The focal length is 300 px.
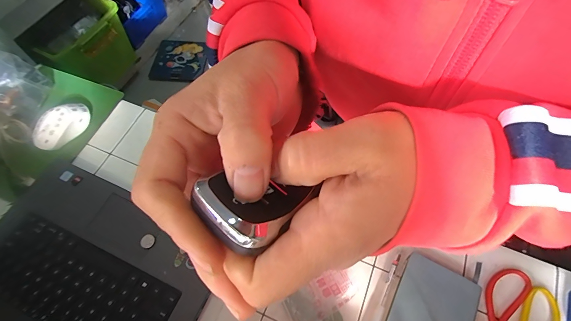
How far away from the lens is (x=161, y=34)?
60.73 inches

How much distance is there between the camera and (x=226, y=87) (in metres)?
0.13

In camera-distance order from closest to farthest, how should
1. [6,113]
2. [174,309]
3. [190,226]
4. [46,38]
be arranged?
[190,226], [174,309], [6,113], [46,38]

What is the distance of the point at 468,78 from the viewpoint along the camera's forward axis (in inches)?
5.90

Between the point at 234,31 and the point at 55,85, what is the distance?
0.56 metres

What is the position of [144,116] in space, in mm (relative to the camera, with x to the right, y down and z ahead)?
(-259, -81, 550)

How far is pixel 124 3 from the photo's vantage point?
1314mm

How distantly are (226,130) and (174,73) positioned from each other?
1.51m

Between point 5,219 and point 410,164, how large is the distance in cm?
56.9

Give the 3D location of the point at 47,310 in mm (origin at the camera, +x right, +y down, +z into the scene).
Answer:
(-306, 193, 389)

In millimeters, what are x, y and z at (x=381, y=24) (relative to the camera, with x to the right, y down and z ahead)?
(49, -70, 154)

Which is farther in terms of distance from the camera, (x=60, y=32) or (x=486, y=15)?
(x=60, y=32)

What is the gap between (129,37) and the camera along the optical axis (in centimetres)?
137.1

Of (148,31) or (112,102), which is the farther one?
(148,31)

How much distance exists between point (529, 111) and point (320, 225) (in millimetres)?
94

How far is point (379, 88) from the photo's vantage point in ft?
0.61

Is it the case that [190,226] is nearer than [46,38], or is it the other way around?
[190,226]

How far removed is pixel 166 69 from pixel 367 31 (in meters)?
1.50

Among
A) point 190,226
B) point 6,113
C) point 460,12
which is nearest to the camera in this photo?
point 190,226

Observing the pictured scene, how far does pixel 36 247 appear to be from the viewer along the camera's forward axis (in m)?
0.43

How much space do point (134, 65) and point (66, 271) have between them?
127.8 cm

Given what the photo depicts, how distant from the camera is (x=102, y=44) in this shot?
1149mm

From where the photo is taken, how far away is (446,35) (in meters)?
0.14
